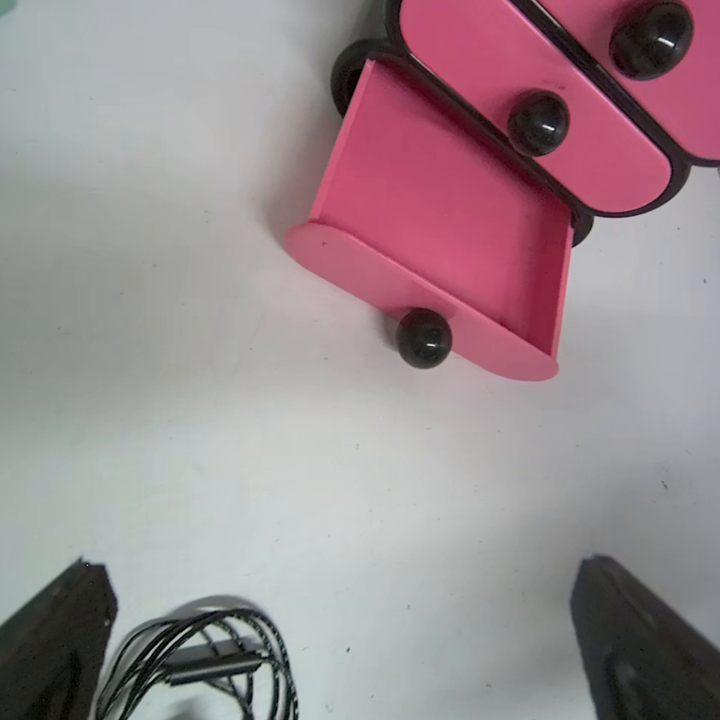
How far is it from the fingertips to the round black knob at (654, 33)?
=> 0.222 m.
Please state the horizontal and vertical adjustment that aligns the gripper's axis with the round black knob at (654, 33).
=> Right: 0.124 m and up: 0.090 m.
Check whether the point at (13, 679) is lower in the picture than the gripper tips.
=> Yes.
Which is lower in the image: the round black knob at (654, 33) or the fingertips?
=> The fingertips.
